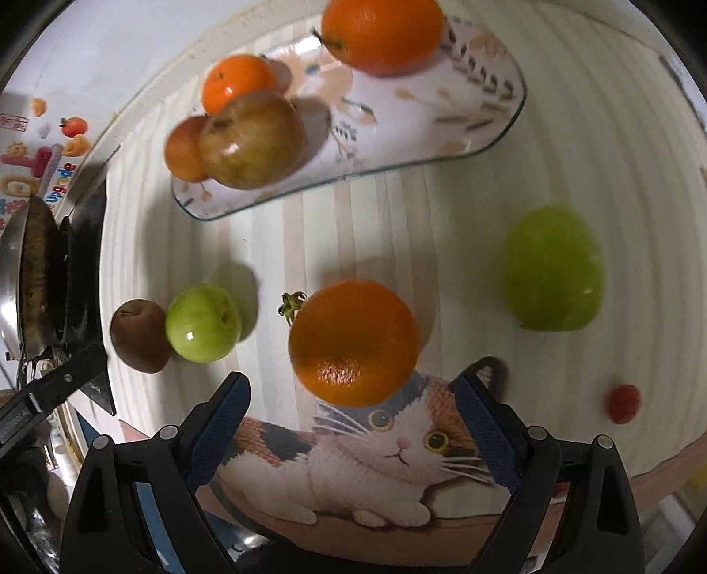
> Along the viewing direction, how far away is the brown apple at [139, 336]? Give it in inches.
approx. 6.8 inches
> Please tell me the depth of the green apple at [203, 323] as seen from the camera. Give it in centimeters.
approx. 14.9 centimeters
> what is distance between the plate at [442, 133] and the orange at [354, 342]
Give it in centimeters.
approx. 13.0 centimeters
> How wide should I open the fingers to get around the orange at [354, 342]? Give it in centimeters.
approx. 6.2 centimeters
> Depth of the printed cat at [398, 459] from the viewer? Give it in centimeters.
approx. 15.6 centimeters
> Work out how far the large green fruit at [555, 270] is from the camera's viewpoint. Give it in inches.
approx. 3.5 inches
